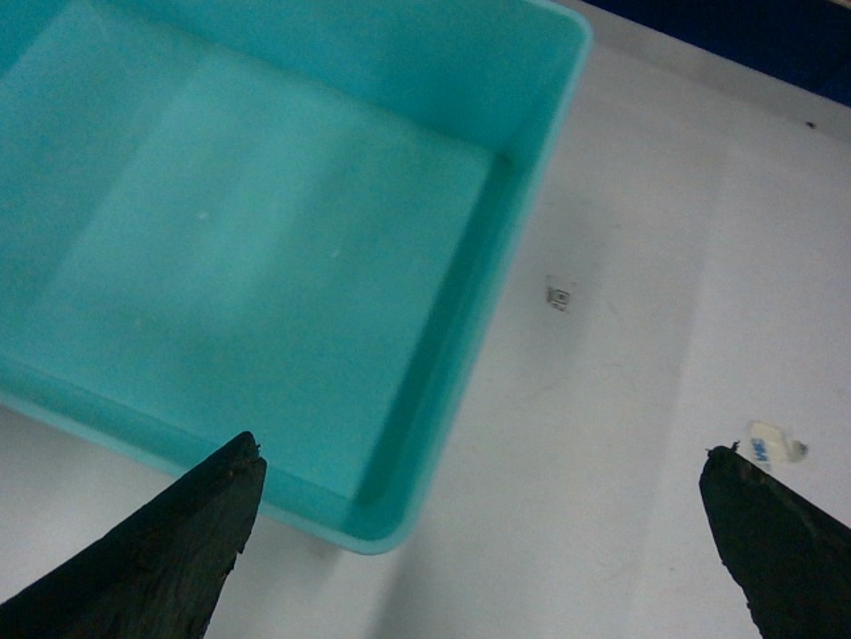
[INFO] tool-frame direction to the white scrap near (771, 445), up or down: down
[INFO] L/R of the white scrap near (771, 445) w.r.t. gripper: right
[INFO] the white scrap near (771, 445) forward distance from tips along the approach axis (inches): 5.9
